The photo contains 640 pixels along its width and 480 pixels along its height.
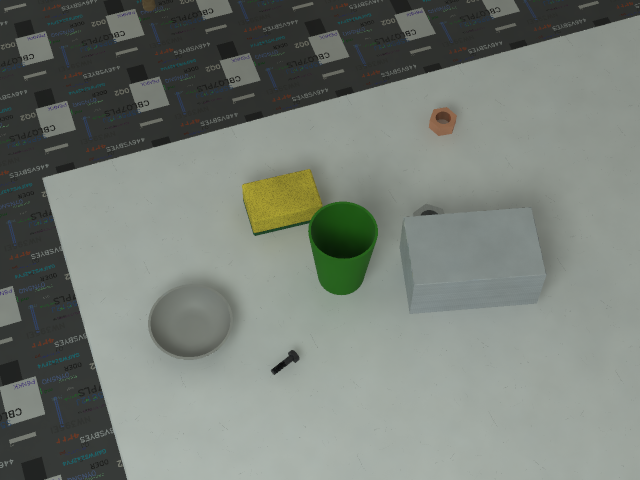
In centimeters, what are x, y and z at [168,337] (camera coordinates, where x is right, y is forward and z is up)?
(-18.0, 148.9, -11.6)

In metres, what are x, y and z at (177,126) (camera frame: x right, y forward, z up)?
(-0.302, 2.654, 0.241)

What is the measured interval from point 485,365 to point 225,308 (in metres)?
0.316

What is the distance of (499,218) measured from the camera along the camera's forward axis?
1.501 metres

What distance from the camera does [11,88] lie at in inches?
106.38

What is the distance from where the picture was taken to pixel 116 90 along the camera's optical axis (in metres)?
2.702

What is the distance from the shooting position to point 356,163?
1.629 metres

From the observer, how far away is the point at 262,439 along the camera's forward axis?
1.429m

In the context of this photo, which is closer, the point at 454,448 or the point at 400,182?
the point at 454,448

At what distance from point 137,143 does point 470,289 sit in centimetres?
131.0

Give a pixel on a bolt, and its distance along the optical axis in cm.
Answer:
(286, 361), 146.8 cm

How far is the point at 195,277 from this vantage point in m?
1.538

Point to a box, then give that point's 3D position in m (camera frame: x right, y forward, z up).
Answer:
(471, 260), at (0.178, 1.470, -0.024)

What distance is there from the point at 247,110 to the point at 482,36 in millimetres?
558

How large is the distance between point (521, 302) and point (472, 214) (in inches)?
4.85

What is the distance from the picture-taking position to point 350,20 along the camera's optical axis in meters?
2.811

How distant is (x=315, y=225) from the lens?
147.3 cm

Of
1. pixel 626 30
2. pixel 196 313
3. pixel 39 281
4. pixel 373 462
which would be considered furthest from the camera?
pixel 39 281
